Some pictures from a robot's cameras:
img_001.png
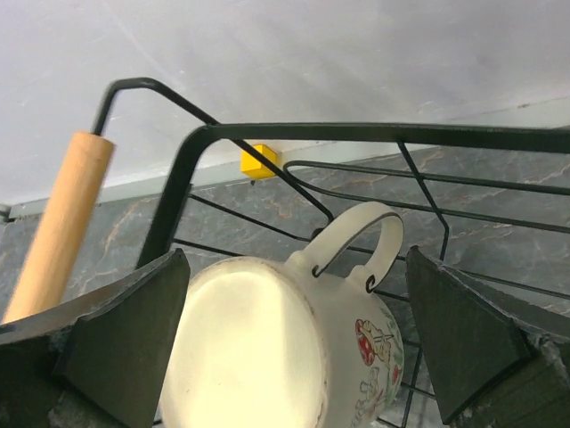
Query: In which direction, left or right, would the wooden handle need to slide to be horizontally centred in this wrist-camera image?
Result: right
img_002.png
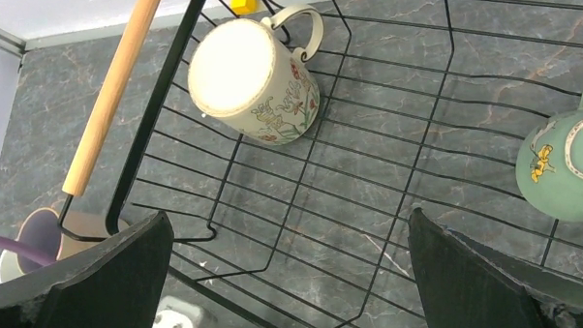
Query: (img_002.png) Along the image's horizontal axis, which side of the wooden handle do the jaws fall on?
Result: right
